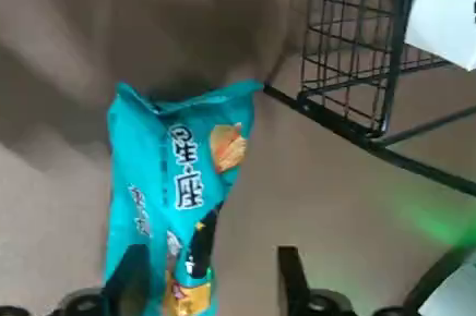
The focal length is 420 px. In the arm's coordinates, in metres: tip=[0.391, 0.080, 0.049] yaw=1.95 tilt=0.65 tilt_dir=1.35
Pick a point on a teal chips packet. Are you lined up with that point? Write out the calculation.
Teal chips packet: at (174, 205)
Going straight down, the gripper lands at: (167, 200)
Error right in the picture ≈ -0.015 m
Error up in the picture ≈ 0.034 m
Picture right, in the arm's axes = (cos(yaw), sin(yaw)) = (cos(1.95), sin(1.95)) = (-0.370, 0.929)
Picture up, in the arm's axes = (-sin(yaw), cos(yaw)) = (-0.929, -0.370)
Move = error right × picture right + error up × picture up = -0.015 × (-0.370, 0.929) + 0.034 × (-0.929, -0.370) = (-0.026, -0.027) m
New position = tip + move = (0.391, 0.080) + (-0.026, -0.027) = (0.365, 0.053) m
Distance to move = √((-0.026)² + (-0.027)²) = 0.037 m
Lined up (within 0.02 m)? 0.037 ≥ 0.02, so no
